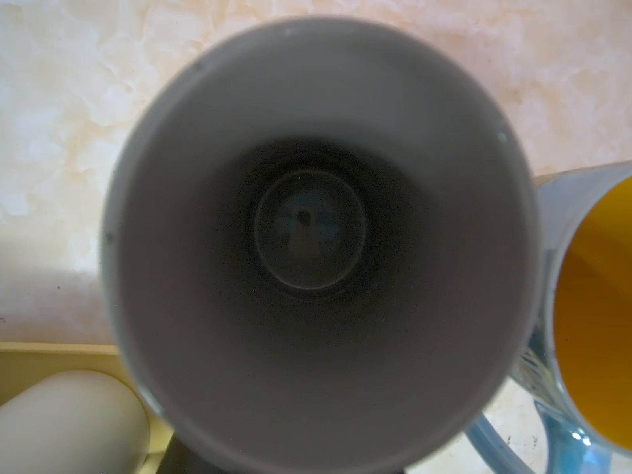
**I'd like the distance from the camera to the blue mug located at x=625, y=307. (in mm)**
About 116 mm from the camera.

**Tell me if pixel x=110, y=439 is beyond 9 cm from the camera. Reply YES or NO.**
YES

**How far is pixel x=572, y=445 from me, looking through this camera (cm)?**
About 9.3 cm.

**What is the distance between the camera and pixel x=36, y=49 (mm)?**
About 161 mm from the camera.

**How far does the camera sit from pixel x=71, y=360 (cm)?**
Looks like 17.1 cm.

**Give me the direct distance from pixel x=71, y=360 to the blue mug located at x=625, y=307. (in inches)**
Roughly 11.7 in in a straight line.

